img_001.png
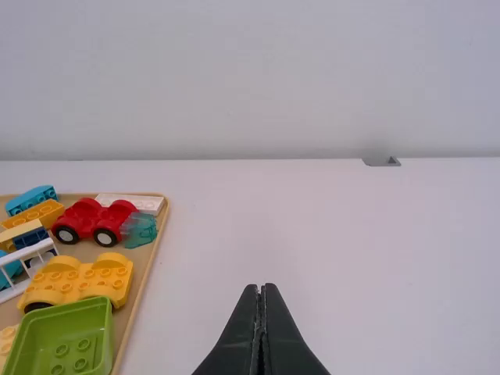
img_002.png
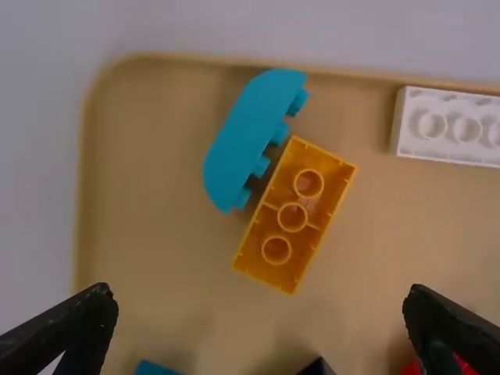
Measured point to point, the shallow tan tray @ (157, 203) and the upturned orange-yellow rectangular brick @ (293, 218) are 0.071 m apart.
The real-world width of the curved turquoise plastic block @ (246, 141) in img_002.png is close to 0.020 m.
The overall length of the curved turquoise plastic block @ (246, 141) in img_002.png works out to 0.062 m.
